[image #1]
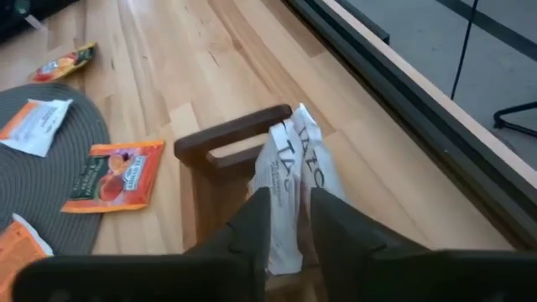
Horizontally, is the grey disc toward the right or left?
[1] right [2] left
2
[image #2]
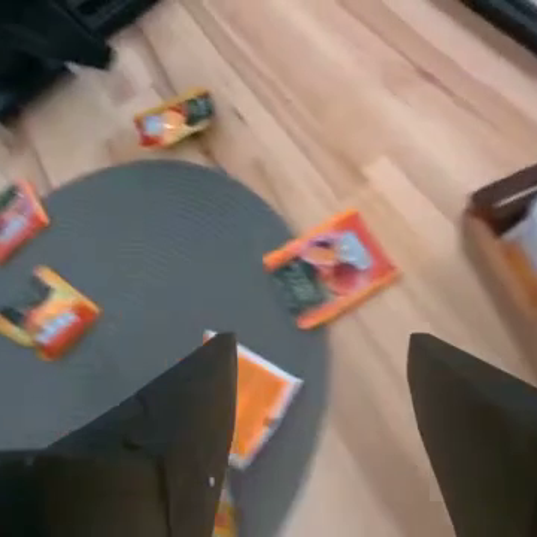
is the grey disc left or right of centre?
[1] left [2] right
1
